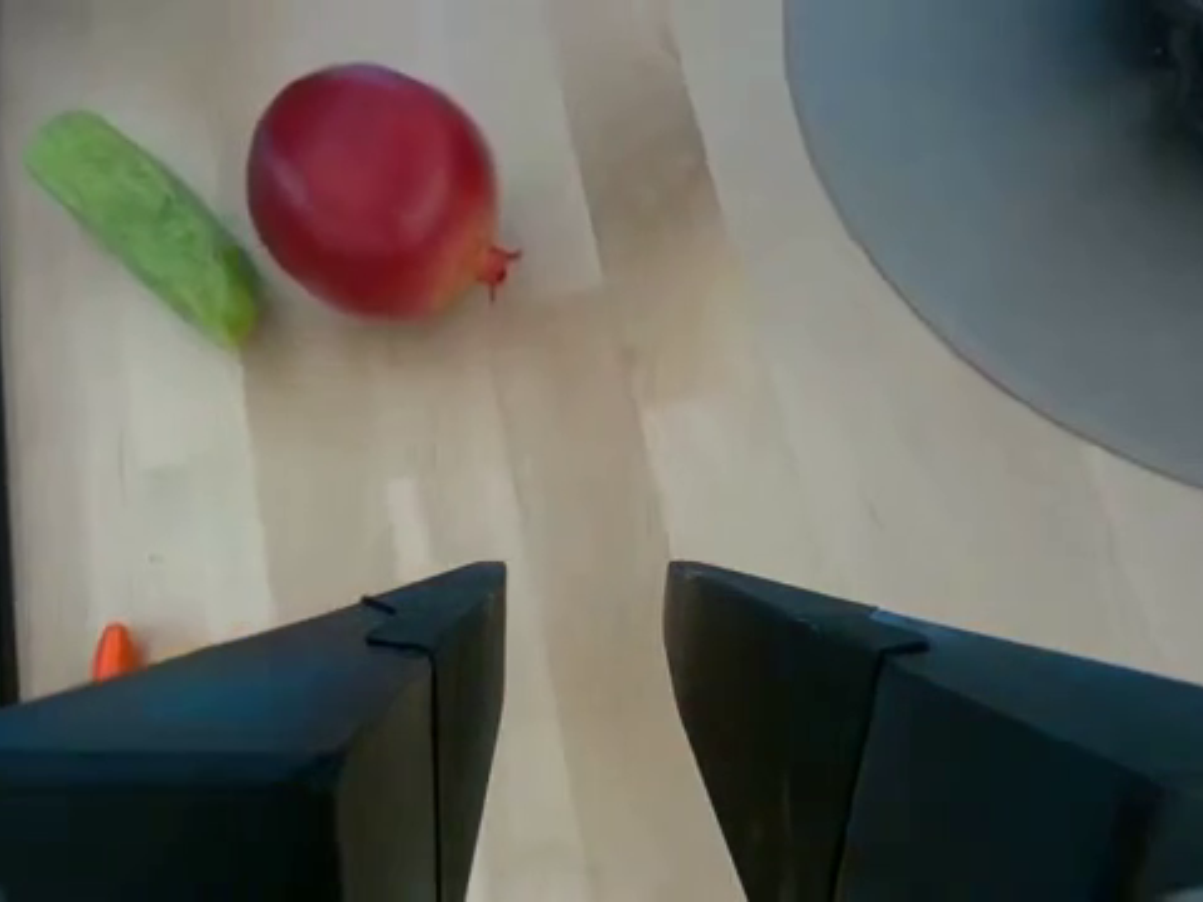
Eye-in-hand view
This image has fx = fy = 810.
Set the gripper width for the fruit at pixel (374, 191): how wide is it?
[a] 0.05m
[b] 0.08m
-> [b]
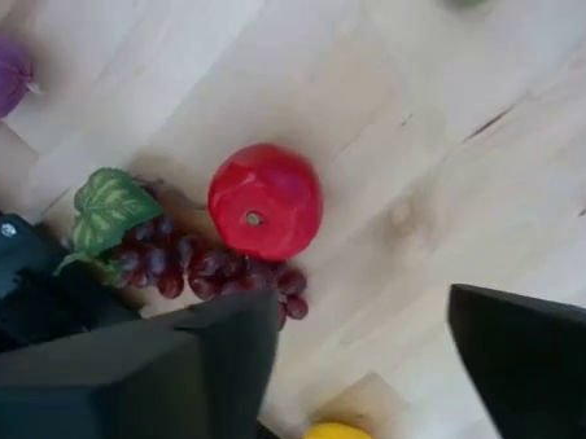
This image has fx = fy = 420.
Set the gripper width for the red apple at pixel (263, 201): how wide is it? Round it.
-> 0.06m
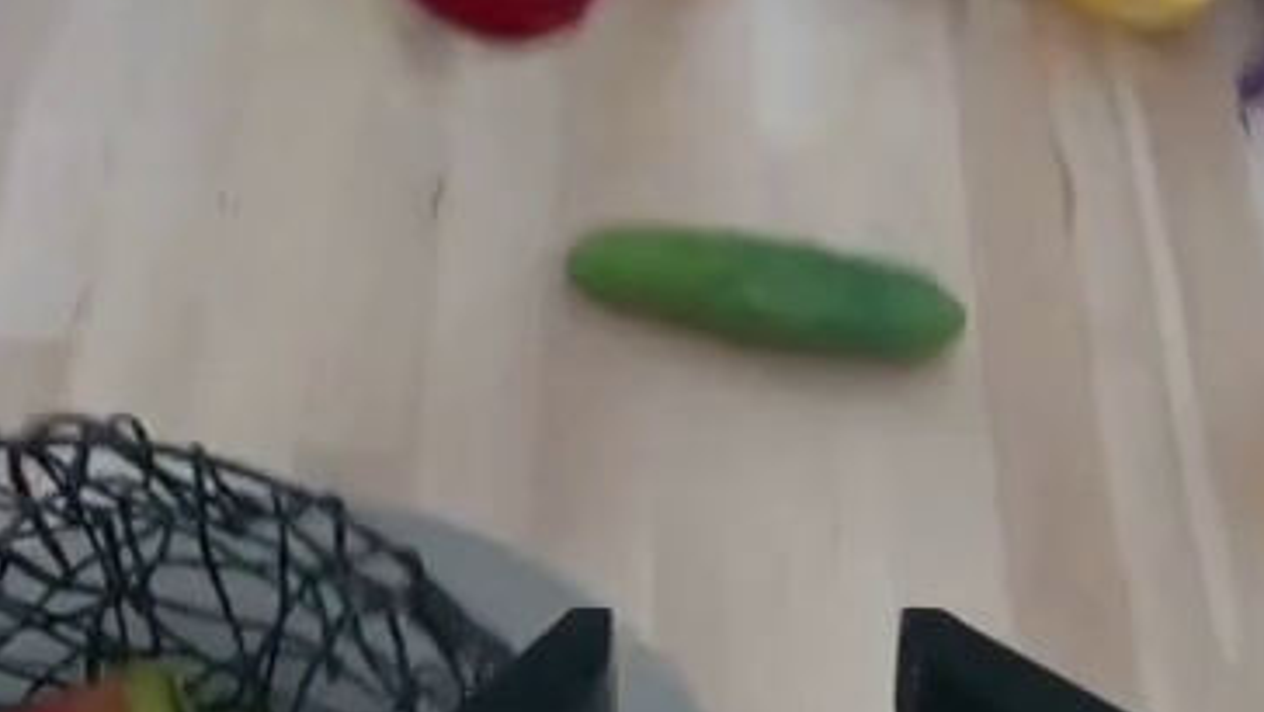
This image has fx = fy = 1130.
Set the gripper width for the cucumber at pixel (769, 290): how wide is it?
[a] 0.03m
[b] 0.14m
[c] 0.05m
[d] 0.08m
-> [c]
